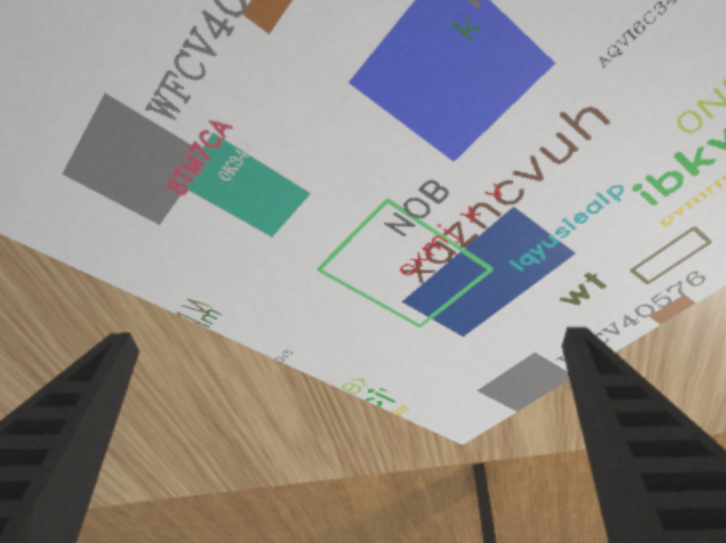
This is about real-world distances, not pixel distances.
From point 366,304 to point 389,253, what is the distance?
2.8 cm

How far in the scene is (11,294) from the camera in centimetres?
22.6

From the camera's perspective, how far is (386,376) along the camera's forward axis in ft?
0.844

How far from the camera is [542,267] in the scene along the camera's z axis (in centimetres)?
21.1

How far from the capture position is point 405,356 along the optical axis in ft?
0.813

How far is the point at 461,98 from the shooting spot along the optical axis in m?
0.167

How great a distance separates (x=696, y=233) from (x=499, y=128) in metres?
0.088

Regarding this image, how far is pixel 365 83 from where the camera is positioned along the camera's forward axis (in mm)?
164

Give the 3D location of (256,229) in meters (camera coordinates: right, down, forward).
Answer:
(-0.037, -0.015, 0.202)

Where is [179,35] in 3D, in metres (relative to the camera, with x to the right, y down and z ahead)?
(-0.050, -0.064, 0.157)

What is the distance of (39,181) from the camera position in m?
0.190

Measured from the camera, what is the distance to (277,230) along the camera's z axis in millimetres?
202

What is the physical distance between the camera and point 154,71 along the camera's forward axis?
0.164 meters

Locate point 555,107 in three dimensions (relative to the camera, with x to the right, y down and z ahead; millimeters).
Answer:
(58, -49, 168)
